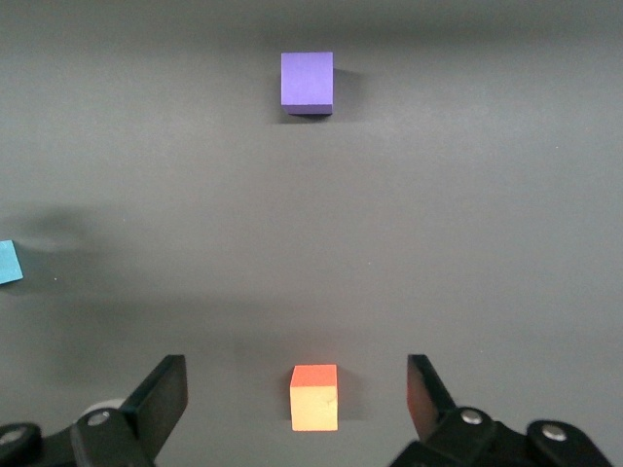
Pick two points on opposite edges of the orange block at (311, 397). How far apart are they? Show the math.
Real size ≈ 6.2 cm
Opposite edges: (290, 397), (337, 397)
Size in pixels = 337 - 290 = 47 px
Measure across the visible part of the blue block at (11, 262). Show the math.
Real size ≈ 5.9 cm
Opposite edges: (11, 241), (11, 281)
Size in pixels = 281 - 241 = 40 px
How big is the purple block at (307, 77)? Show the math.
Real size ≈ 7.2 cm
Opposite edges: (307, 53), (307, 114)
Size in pixels = 114 - 53 = 61 px
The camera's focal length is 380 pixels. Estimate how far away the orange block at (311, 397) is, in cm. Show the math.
Depth = focal length · real size / size in pixels = 380 · 6.2 / 47 = 50.1 cm
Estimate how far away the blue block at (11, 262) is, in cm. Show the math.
Depth = focal length · real size / size in pixels = 380 · 5.9 / 40 = 56.0 cm
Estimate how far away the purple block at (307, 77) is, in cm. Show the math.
Depth = focal length · real size / size in pixels = 380 · 7.2 / 61 = 44.9 cm
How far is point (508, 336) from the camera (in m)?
0.527
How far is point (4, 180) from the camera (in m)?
0.544
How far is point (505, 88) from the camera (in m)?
0.489
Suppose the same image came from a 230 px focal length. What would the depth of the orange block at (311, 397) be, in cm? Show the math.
Depth = focal length · real size / size in pixels = 230 · 6.2 / 47 = 30.3 cm
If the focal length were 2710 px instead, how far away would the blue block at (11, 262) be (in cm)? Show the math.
Depth = focal length · real size / size in pixels = 2710 · 5.9 / 40 = 399.7 cm
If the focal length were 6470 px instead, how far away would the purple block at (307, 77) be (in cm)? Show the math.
Depth = focal length · real size / size in pixels = 6470 · 7.2 / 61 = 763.7 cm
